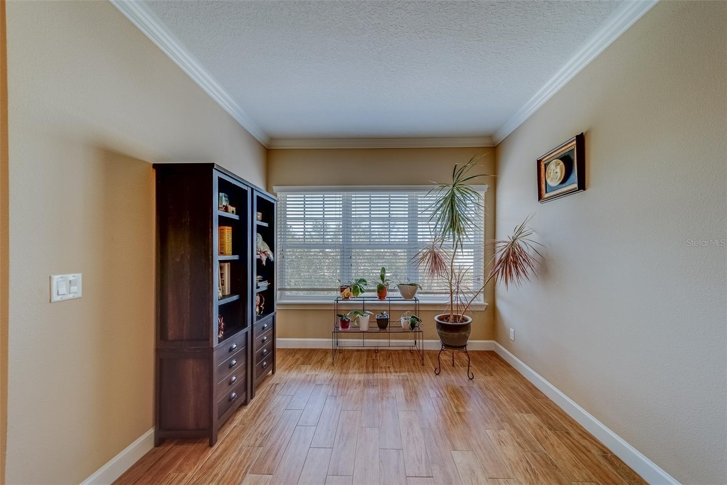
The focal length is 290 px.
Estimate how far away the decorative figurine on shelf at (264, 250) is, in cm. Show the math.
Edges: (256, 233), (273, 260)
Actual size ~ 30.8 cm
Size in the image = sqrt((273 - 256)**2 + (260 - 233)**2) = 32 px
Depth = focal length * actual size / size in the image = 290 * 30.8 / 32 = 279.1 cm
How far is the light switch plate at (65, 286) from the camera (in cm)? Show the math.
Edges: (49, 288), (82, 288)
Actual size ~ 14.4 cm
Size in the image = 82 - 49 = 33 px
Depth = focal length * actual size / size in the image = 290 * 14.4 / 33 = 126.5 cm
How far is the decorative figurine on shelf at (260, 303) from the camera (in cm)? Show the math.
Edges: (259, 293), (259, 316)
Actual size ~ 21.5 cm
Size in the image = 316 - 293 = 23 px
Depth = focal length * actual size / size in the image = 290 * 21.5 / 23 = 271.1 cm
